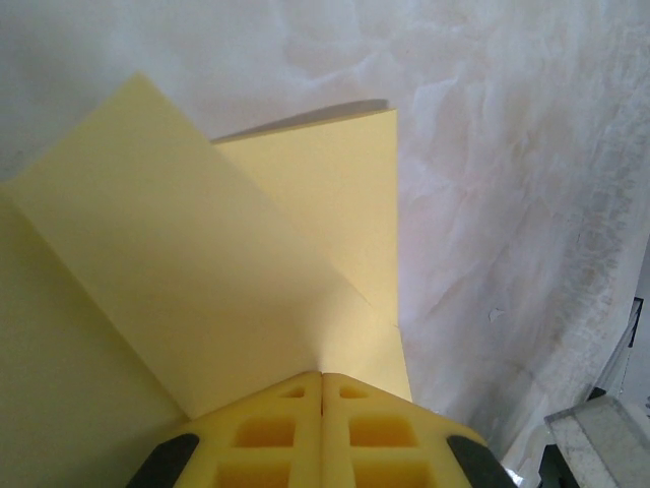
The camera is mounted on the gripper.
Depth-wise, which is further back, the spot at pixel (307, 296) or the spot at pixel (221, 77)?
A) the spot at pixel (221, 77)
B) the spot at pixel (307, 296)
B
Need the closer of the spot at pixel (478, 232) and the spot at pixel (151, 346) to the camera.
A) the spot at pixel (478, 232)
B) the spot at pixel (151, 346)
B
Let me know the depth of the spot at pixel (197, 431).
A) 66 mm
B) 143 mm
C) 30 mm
A
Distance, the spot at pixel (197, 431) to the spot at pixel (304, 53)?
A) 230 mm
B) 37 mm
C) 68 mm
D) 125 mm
C
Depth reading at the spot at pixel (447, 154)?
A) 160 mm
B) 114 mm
B
